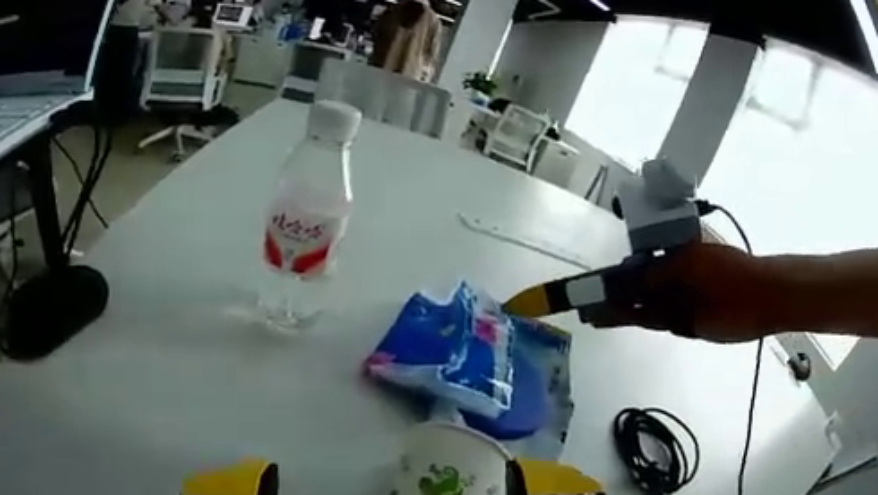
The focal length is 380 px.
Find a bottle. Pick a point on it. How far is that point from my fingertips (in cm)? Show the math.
Where the fingertips would meet: at (385, 446), depth ~ 12.4 cm
Bottle: at (312, 203), depth ~ 22.3 cm
Forward = object depth - fingertip depth = 22.3 - 12.4 = 9.9 cm
Right of the fingertips ~ -4.7 cm
Down from the fingertips ~ -10.9 cm
Distance = sqrt(forward**2 + right**2 + down**2) = sqrt(9.9**2 + (-4.7)**2 + (-10.9)**2) = 15.5 cm
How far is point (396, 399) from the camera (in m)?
0.277
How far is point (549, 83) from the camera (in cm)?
437.9
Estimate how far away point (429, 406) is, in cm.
27.5
